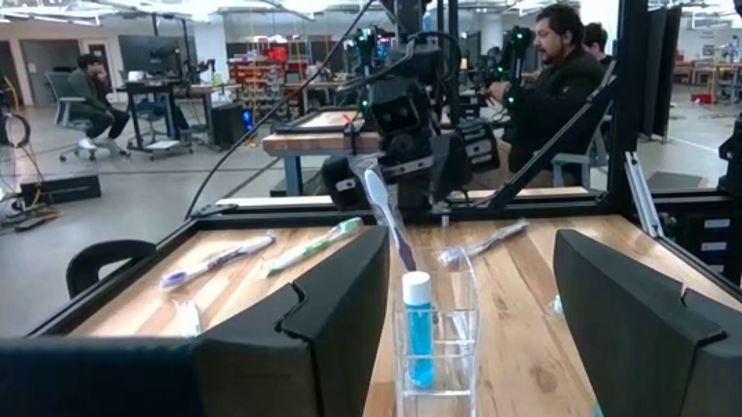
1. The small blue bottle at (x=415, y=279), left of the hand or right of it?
Left, judging by the image.
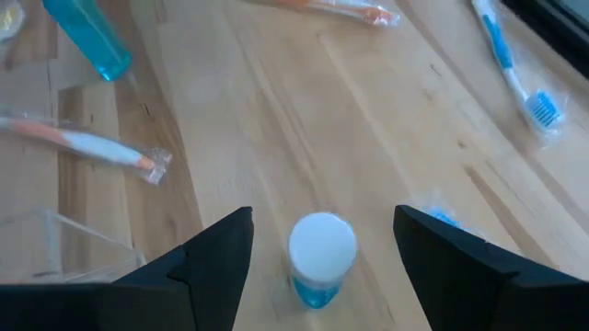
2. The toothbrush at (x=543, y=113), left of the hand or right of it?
Right, judging by the image.
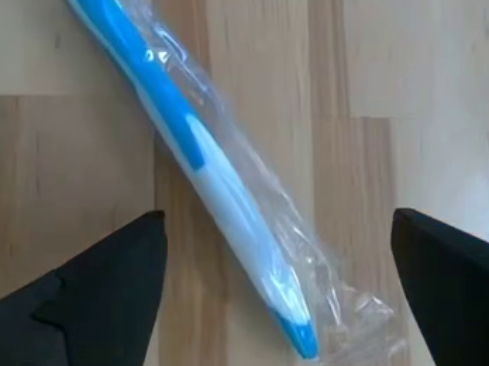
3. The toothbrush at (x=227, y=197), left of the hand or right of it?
Left, judging by the image.
